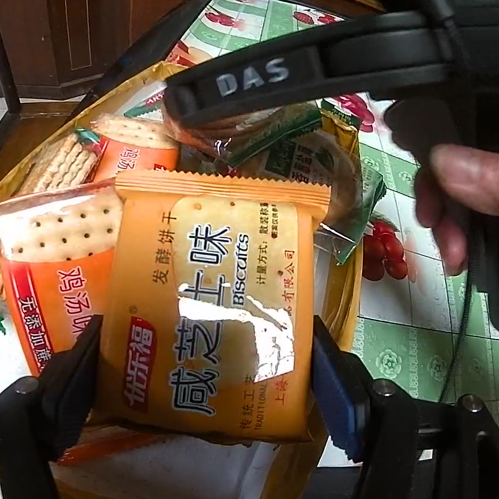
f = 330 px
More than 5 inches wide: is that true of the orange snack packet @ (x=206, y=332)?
No
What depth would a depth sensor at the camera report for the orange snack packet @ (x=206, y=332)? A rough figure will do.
4 inches
